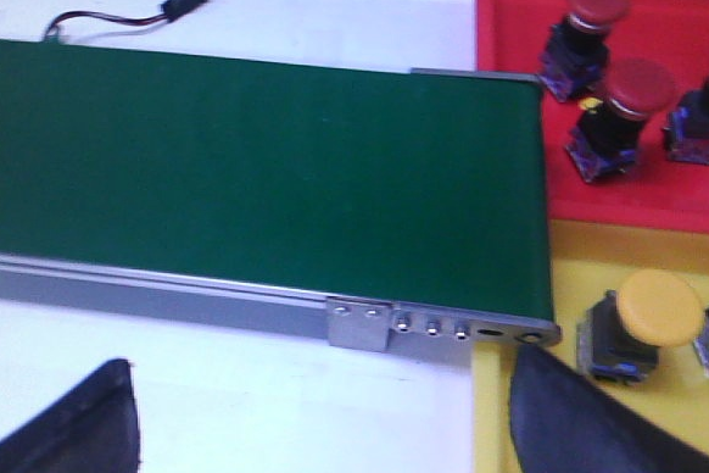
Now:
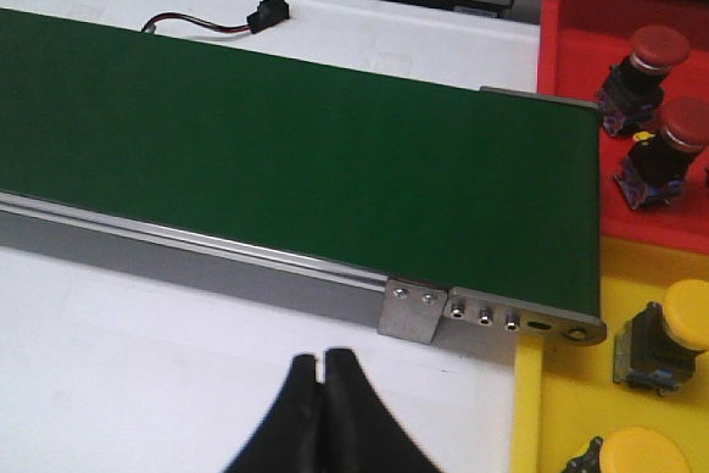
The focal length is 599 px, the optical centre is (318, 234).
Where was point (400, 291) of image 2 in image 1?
[341, 309]
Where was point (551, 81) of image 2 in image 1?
[490, 46]
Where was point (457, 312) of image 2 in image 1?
[403, 327]
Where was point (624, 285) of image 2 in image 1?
[580, 268]
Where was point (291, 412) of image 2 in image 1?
on the gripper
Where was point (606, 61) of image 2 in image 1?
[547, 18]
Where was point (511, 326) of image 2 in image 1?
[460, 336]
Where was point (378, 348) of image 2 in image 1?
[331, 361]
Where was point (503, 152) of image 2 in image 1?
[440, 143]
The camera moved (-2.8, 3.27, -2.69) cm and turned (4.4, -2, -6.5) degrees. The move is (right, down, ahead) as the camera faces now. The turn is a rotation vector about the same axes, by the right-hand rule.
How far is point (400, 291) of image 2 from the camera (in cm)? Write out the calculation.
In image 1: (341, 309)
Lens distortion: small
With the camera's turn undone = (341, 309) rotated by (-4.4, 2, 6.5) degrees = (351, 360)
Parallax in y = 360 - 291 = 69 px
Pixels from centre = 360 - 234 = 126 px
Depth = (focal length * move down - pixels from centre * move ahead) / parallax = (599 * 3.27 - 126 * (-2.69)) / 69 = (1958.73 - (-338.94)) / 69 = 2297.67 / 69 = 33.3 cm
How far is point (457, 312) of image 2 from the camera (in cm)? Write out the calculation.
In image 1: (403, 327)
Lens distortion: small
With the camera's turn undone = (403, 327) rotated by (-4.4, 2, 6.5) degrees = (412, 386)
Parallax in y = 386 - 312 = 74 px
Pixels from centre = 386 - 234 = 152 px
Depth = (focal length * move down - pixels from centre * move ahead) / parallax = (599 * 3.27 - 152 * (-2.69)) / 74 = (1958.73 - (-408.88)) / 74 = 2367.61 / 74 = 32.0 cm
